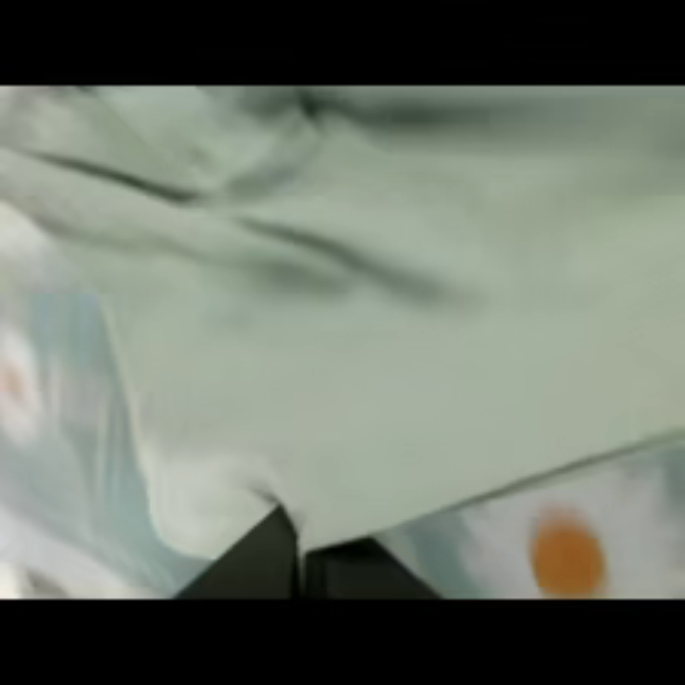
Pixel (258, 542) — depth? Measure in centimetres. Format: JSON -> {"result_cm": 15.9}
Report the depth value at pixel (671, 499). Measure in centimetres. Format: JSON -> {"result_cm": 29.3}
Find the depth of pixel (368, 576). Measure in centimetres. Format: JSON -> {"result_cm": 14.1}
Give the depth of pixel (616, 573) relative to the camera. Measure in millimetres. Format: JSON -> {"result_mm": 310}
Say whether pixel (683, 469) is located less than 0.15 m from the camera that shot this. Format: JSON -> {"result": false}
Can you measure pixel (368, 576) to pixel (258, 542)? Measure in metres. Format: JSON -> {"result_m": 0.029}
